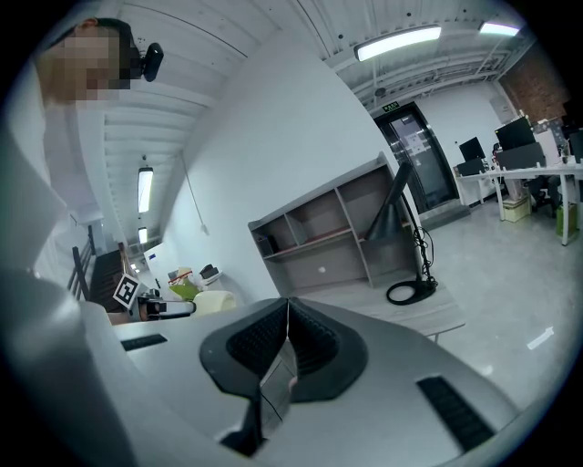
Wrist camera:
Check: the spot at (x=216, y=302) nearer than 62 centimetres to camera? Yes.
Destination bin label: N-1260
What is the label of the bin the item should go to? The item should go to bin N-1260.
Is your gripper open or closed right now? The gripper looks closed, with its two black fingertips meeting.
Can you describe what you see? I see a tilted fisheye view of an office-like room, with black gripper fingers in front, a black lamp on a desk with grey shelving, a person with a blurred face at the upper left, and desks with monitors at the right.
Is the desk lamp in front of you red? No, it's black.
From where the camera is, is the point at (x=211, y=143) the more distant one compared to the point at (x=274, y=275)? Yes.
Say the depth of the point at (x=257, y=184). 101.0 centimetres.
